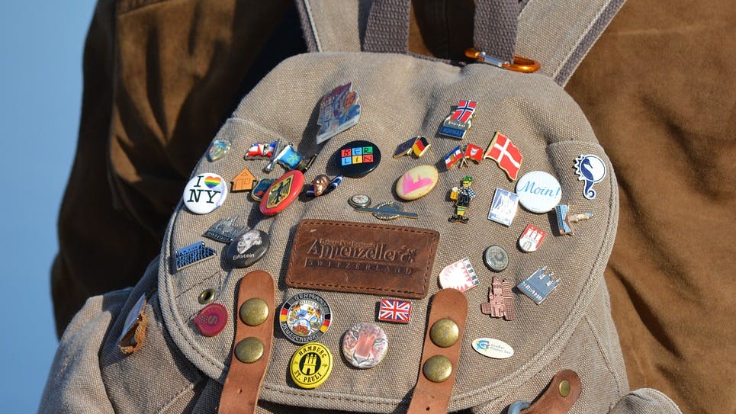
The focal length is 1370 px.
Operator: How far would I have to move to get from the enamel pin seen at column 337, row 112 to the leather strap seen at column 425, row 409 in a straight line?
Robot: Roughly 19.0 cm
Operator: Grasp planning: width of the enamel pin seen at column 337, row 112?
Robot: Roughly 2.4 cm
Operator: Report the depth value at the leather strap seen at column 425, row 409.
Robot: Roughly 71.9 cm
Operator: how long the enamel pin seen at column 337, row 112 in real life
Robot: Roughly 3.9 cm
